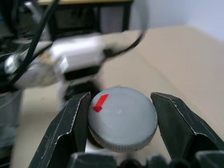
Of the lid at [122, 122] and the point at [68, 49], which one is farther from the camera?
The point at [68, 49]

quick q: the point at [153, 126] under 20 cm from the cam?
Yes

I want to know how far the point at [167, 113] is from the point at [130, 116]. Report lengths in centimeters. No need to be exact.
2 cm

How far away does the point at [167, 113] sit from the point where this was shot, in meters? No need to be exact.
0.08 m

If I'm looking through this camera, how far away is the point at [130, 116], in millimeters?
85 mm

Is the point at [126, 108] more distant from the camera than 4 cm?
Yes

